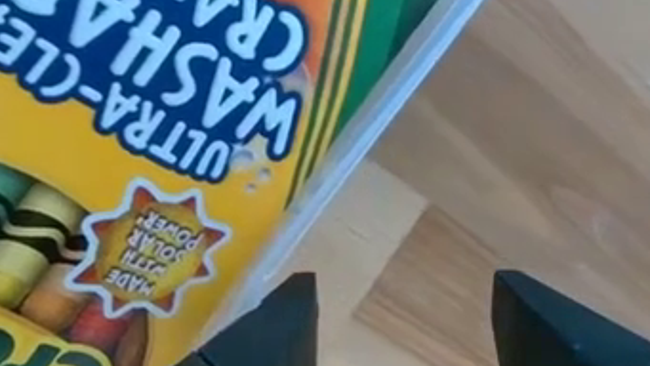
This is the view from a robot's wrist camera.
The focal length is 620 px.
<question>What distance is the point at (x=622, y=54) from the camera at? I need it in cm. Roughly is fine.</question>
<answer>15</answer>
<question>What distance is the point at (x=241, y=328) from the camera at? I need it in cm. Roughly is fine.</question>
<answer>8</answer>
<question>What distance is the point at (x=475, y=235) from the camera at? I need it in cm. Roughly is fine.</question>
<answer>15</answer>
